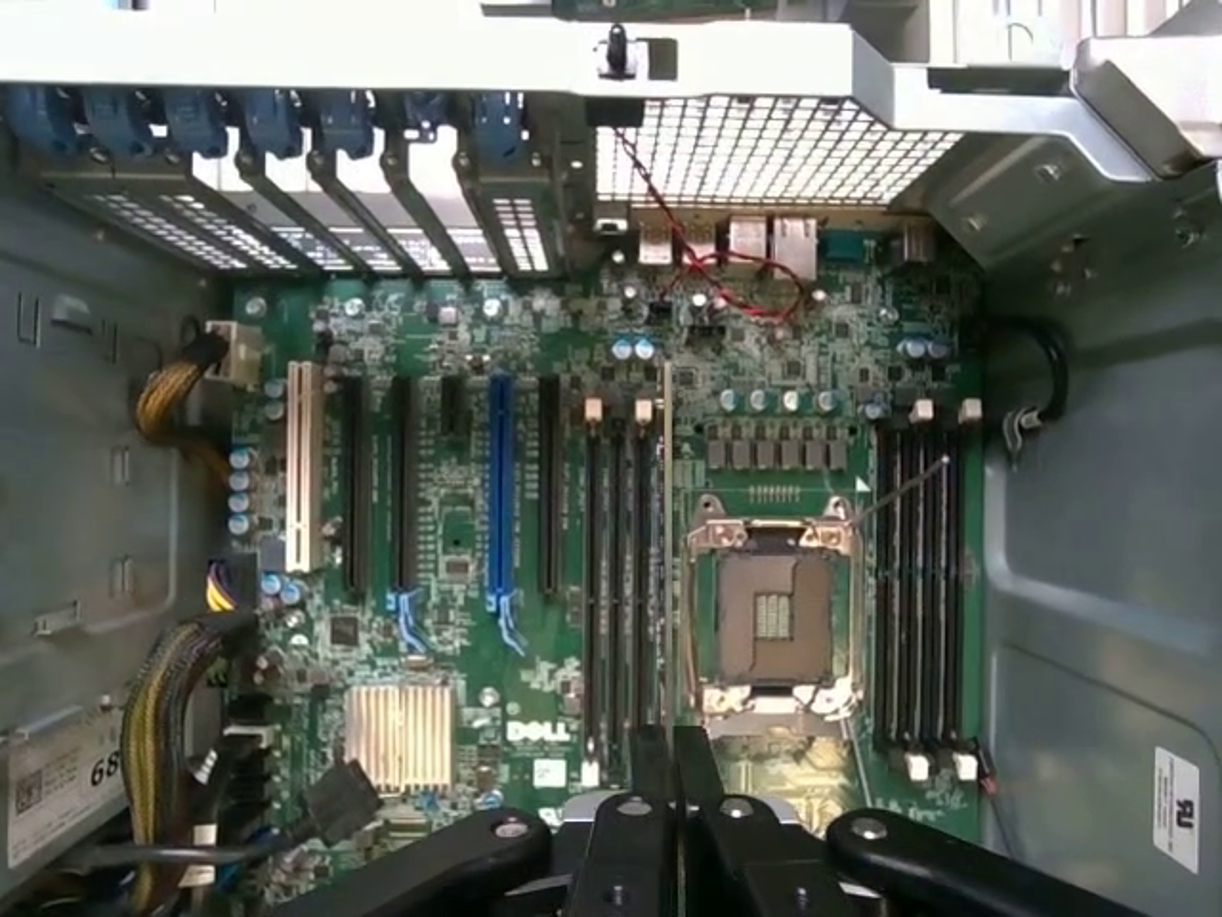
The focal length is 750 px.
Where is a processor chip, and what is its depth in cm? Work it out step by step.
Position in the image: (774, 597)
Endpoints: (775, 554), (775, 684)
Size in pixels = 684 − 554 = 130 px
Physical size ≈ 5.6 cm
Depth = focal length × physical size / size in pixels = 750 × 5.6 / 130 = 32.3 cm
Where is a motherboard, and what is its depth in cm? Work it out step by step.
Position in the image: (545, 520)
Endpoints: (260, 591), (979, 527)
Size in pixels = √((979 − 260)² + (591 − 527)²) = 722 px
Physical size ≈ 30.6 cm
Depth = focal length × physical size / size in pixels = 750 × 30.6 / 722 = 31.8 cm
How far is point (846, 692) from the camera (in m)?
0.321
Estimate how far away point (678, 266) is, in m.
0.319
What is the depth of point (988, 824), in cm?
31.6
